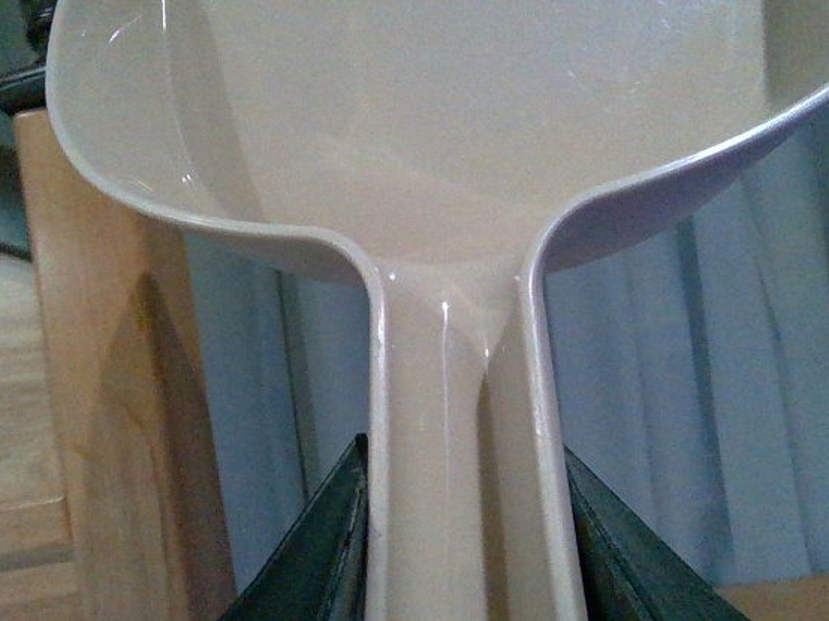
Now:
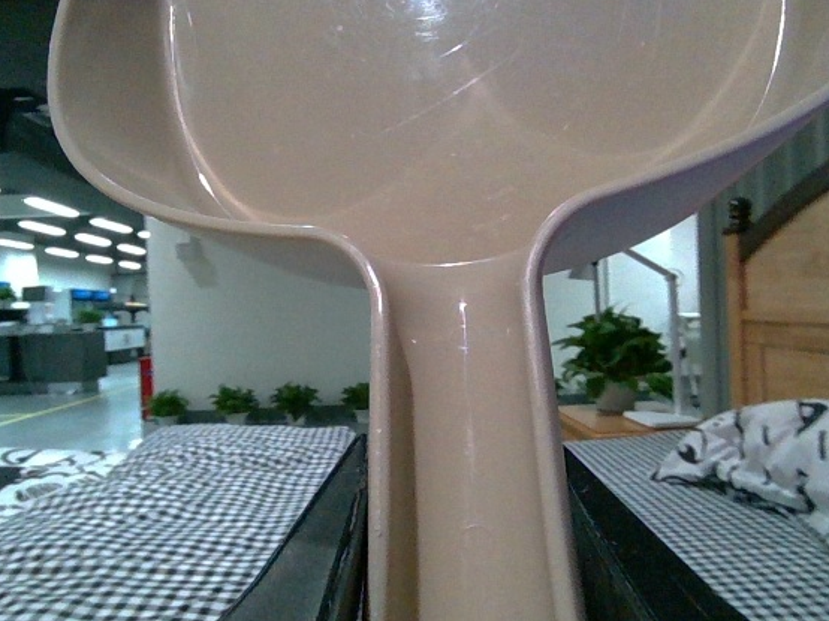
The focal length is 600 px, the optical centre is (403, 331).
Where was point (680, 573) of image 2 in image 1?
on the gripper
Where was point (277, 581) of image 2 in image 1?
on the gripper
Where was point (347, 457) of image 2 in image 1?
on the gripper
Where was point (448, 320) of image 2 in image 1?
moved
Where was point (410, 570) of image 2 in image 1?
moved
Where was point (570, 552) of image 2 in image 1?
on the gripper
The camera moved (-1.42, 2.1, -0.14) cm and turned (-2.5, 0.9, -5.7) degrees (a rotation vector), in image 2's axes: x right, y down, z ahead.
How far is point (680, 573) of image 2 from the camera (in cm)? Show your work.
In image 1: it moves with the camera, so can't triangulate
Depth by eye ≈ 6.8 cm
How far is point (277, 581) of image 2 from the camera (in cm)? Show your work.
In image 1: it moves with the camera, so can't triangulate
Depth by eye ≈ 6.6 cm
